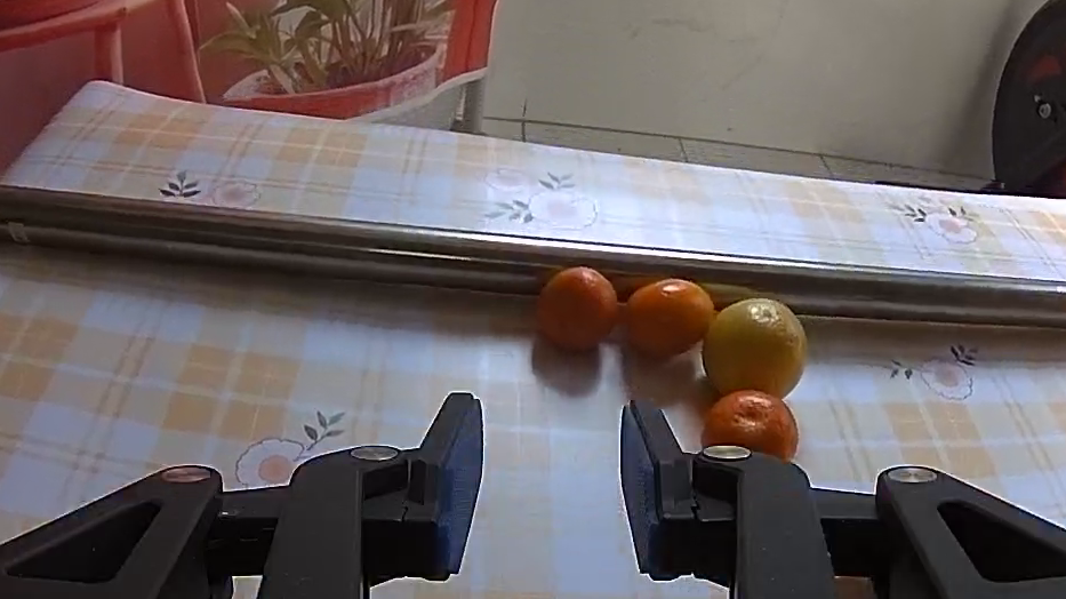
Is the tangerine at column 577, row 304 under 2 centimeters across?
no
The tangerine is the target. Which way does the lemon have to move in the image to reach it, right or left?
left
